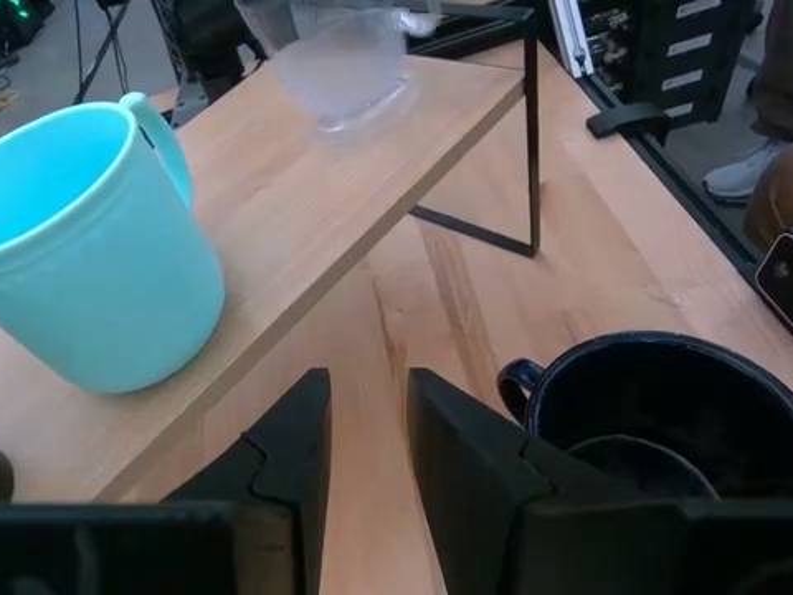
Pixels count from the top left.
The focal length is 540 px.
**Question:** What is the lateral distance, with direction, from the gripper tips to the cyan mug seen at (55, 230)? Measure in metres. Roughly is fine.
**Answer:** Left: 0.09 m

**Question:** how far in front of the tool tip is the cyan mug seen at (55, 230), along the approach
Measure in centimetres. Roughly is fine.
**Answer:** 6 cm

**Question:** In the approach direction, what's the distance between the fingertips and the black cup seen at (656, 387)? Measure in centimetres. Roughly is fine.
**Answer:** 13 cm

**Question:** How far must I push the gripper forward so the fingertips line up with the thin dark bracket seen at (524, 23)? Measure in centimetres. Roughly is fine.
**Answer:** 21 cm

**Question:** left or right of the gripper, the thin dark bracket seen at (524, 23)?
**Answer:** Right

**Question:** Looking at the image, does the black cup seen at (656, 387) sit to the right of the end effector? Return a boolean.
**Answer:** True

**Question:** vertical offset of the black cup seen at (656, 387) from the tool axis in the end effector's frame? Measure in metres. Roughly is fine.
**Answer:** Down: 0.07 m

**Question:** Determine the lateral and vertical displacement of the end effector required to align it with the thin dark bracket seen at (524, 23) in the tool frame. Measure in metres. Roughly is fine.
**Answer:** Right: 0.09 m and up: 0.10 m

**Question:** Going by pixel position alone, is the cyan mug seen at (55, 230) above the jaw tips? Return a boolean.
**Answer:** True

